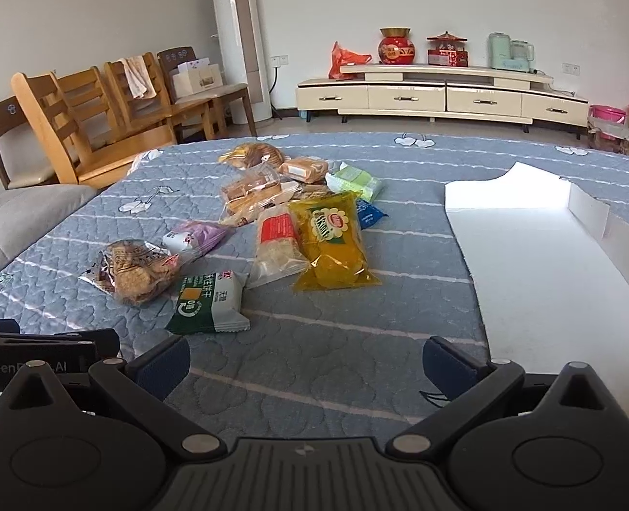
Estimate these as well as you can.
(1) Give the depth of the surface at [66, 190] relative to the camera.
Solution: Roughly 32.1 in from the viewpoint.
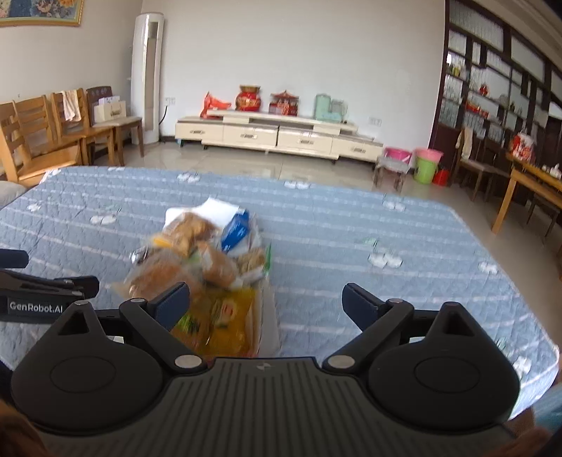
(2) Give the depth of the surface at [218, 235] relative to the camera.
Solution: Roughly 14.5 in from the viewpoint.
